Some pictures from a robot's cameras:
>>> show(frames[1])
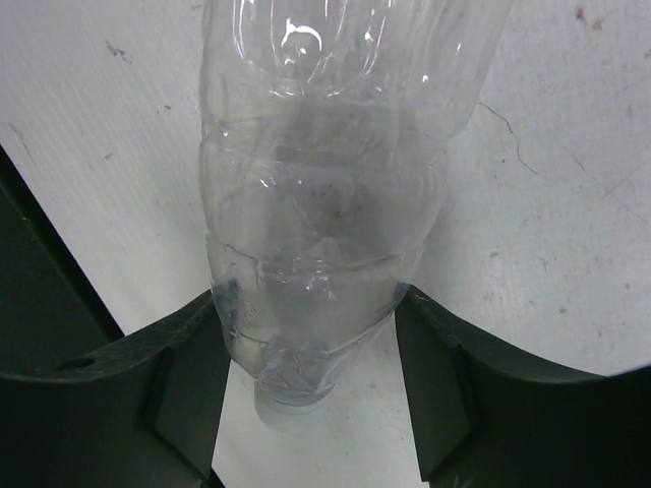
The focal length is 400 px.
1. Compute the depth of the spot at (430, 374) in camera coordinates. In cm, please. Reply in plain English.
The depth is 10.3 cm.
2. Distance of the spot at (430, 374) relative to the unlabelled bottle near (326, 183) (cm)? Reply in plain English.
Looks like 6.9 cm.
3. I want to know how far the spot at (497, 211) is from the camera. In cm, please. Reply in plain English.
Roughly 14.8 cm from the viewpoint.
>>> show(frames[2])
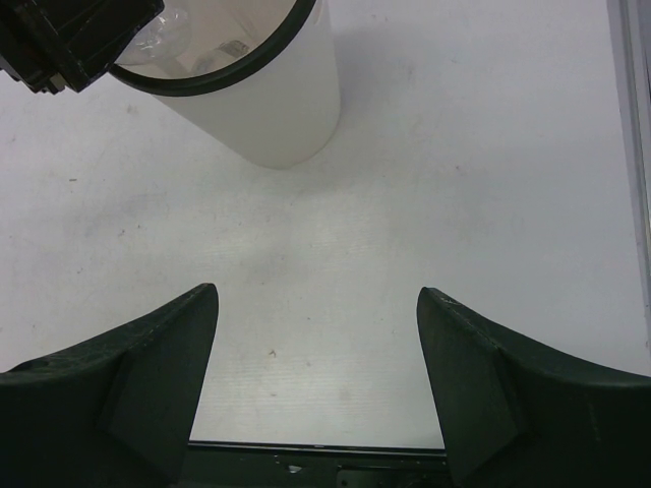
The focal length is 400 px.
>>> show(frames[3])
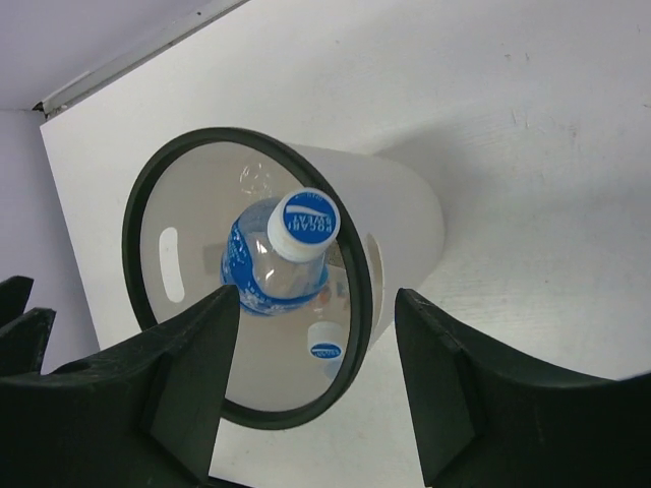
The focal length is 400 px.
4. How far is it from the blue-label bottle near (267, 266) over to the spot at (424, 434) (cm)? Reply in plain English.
approx 12.0 cm
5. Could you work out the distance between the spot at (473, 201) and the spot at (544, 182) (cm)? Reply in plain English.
roughly 6.6 cm
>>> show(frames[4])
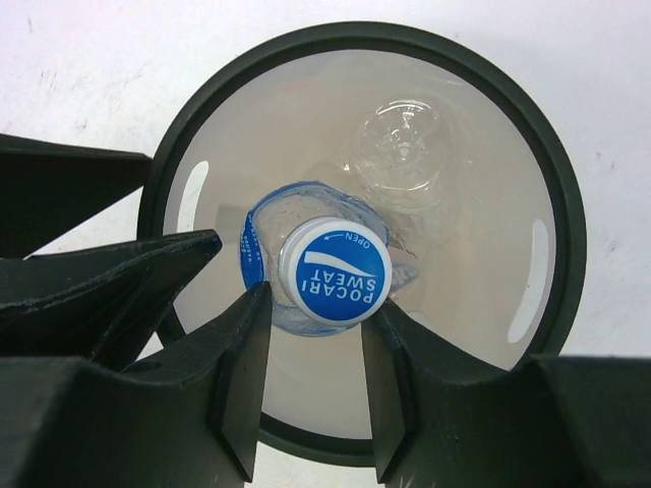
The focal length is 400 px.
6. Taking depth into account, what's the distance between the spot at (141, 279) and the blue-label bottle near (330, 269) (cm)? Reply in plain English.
approx 7.4 cm
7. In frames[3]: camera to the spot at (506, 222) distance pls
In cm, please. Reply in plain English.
That's 39.0 cm.
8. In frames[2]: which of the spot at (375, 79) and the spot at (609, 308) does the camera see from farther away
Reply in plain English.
My answer is the spot at (375, 79).
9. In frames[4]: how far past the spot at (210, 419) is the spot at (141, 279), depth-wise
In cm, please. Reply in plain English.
Depth difference is 6.9 cm.
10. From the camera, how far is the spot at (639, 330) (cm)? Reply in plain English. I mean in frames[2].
I'd estimate 42.5 cm.
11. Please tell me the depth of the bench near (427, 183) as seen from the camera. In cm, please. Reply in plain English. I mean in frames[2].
48.0 cm, roughly.
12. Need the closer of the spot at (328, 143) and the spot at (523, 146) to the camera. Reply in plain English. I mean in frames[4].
It's the spot at (523, 146).
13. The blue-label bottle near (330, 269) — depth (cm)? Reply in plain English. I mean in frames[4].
10.6 cm from the camera.
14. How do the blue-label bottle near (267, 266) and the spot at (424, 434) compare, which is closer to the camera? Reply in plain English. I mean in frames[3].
Should be the spot at (424, 434).
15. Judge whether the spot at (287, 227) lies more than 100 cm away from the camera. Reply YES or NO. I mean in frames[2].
NO
